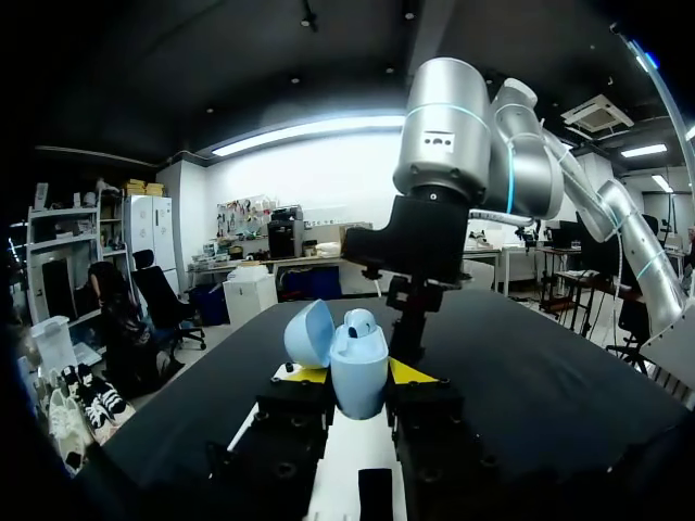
Between the spot at x=311, y=224 and the spot at x=458, y=263, which is nearer the lens?

the spot at x=458, y=263

Which is farther from the spot the photo was taken from, the spot at x=450, y=189 or the case at x=358, y=364?

the spot at x=450, y=189

Would the spot at x=368, y=125 be more than 1 metre from the camera in this shot? True or false?

true

